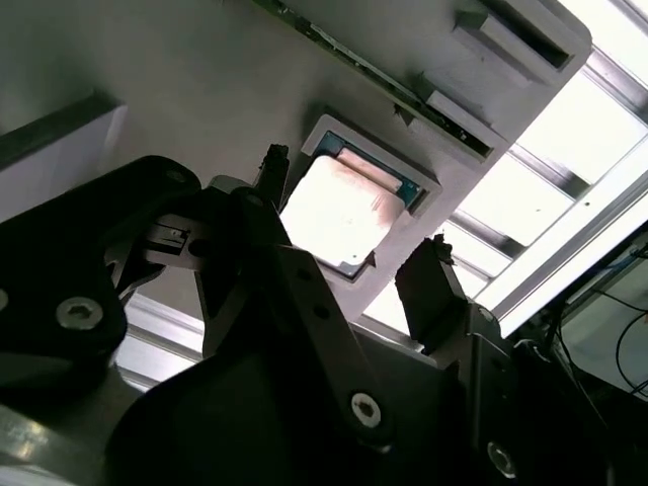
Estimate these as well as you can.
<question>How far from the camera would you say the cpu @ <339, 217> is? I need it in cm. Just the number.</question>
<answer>16.8</answer>
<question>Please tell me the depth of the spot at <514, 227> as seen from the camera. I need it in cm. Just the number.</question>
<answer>19.5</answer>
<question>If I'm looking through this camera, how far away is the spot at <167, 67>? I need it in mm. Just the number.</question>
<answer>152</answer>
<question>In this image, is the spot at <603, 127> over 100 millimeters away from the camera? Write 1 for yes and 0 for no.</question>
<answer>1</answer>
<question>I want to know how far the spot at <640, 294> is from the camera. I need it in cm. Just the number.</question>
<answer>108.6</answer>
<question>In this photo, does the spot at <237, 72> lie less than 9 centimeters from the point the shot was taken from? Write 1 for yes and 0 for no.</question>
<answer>0</answer>
